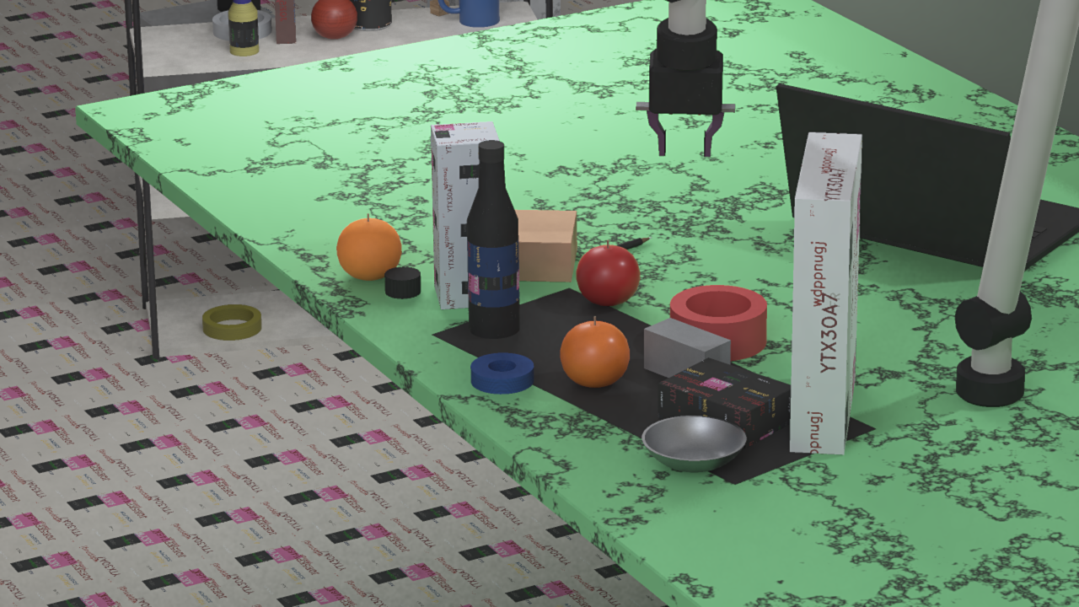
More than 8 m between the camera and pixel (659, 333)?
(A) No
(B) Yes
A
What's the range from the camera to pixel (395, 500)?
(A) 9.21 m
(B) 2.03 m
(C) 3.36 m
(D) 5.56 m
D
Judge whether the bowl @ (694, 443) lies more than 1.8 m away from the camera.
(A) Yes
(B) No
A
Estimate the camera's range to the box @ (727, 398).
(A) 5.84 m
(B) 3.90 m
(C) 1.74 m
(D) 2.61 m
B
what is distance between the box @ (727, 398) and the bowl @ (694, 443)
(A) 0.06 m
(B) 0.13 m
A
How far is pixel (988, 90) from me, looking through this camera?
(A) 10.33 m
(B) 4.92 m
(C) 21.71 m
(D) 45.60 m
B
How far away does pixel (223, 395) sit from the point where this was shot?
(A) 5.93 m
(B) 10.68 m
A
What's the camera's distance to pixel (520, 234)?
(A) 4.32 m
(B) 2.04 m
A
